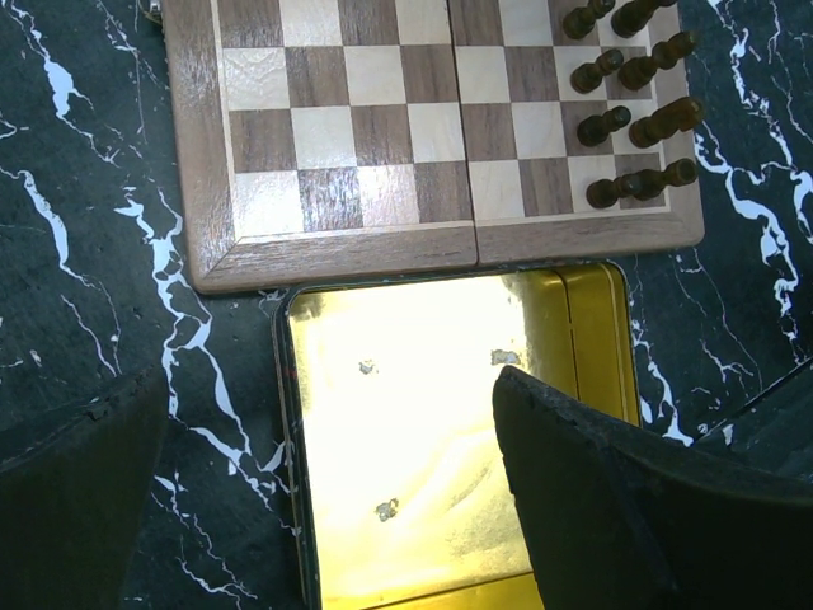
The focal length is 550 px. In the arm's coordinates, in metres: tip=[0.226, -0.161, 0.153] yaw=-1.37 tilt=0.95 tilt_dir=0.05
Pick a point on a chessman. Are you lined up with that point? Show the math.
Chessman: at (642, 184)
Going straight down, the gripper lands at: (286, 362)
Error right in the picture ≈ 0.195 m
Error up in the picture ≈ 0.095 m
Picture right, in the arm's axes = (cos(yaw), sin(yaw)) = (cos(-1.37), sin(-1.37)) = (0.199, -0.980)
Picture up, in the arm's axes = (-sin(yaw), cos(yaw)) = (0.980, 0.199)
Move = error right * picture right + error up * picture up = 0.195 * (0.199, -0.980) + 0.095 * (0.980, 0.199) = (0.132, -0.172) m
Target = tip + move = (0.226, -0.161) + (0.132, -0.172) = (0.358, -0.333) m
Length of the move = sqrt(0.132^2 + (-0.172)^2) = 0.217 m
Lined up (within 0.02 m)? 0.217 >= 0.02, so no
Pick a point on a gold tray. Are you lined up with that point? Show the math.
Gold tray: at (398, 350)
Going straight down, the gripper lands at: (286, 362)
Error right in the picture ≈ 0.065 m
Error up in the picture ≈ 0.005 m
Picture right, in the arm's axes = (cos(yaw), sin(yaw)) = (cos(-1.37), sin(-1.37)) = (0.199, -0.980)
Picture up, in the arm's axes = (-sin(yaw), cos(yaw)) = (0.980, 0.199)
Move = error right * picture right + error up * picture up = 0.065 * (0.199, -0.980) + 0.005 * (0.980, 0.199) = (0.018, -0.063) m
Target = tip + move = (0.226, -0.161) + (0.018, -0.063) = (0.244, -0.224) m
Length of the move = sqrt(0.018^2 + (-0.063)^2) = 0.066 m
Lined up (within 0.02 m)? 0.066 >= 0.02, so no
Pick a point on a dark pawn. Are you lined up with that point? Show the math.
Dark pawn: at (588, 75)
Going straight down, the gripper lands at: (286, 362)
Error right in the picture ≈ 0.160 m
Error up in the picture ≈ 0.151 m
Picture right, in the arm's axes = (cos(yaw), sin(yaw)) = (cos(-1.37), sin(-1.37)) = (0.199, -0.980)
Picture up, in the arm's axes = (-sin(yaw), cos(yaw)) = (0.980, 0.199)
Move = error right * picture right + error up * picture up = 0.160 * (0.199, -0.980) + 0.151 * (0.980, 0.199) = (0.180, -0.127) m
Target = tip + move = (0.226, -0.161) + (0.180, -0.127) = (0.406, -0.288) m
Length of the move = sqrt(0.180^2 + (-0.127)^2) = 0.220 m
Lined up (within 0.02 m)? 0.220 >= 0.02, so no
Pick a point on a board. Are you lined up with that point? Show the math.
Board: at (376, 113)
Going straight down, the gripper lands at: (286, 362)
Error right in the picture ≈ 0.046 m
Error up in the picture ≈ 0.123 m
Picture right, in the arm's axes = (cos(yaw), sin(yaw)) = (cos(-1.37), sin(-1.37)) = (0.199, -0.980)
Picture up, in the arm's axes = (-sin(yaw), cos(yaw)) = (0.980, 0.199)
Move = error right * picture right + error up * picture up = 0.046 * (0.199, -0.980) + 0.123 * (0.980, 0.199) = (0.130, -0.021) m
Target = tip + move = (0.226, -0.161) + (0.130, -0.021) = (0.356, -0.182) m
Length of the move = sqrt(0.130^2 + (-0.021)^2) = 0.132 m
Lined up (within 0.02 m)? 0.132 >= 0.02, so no
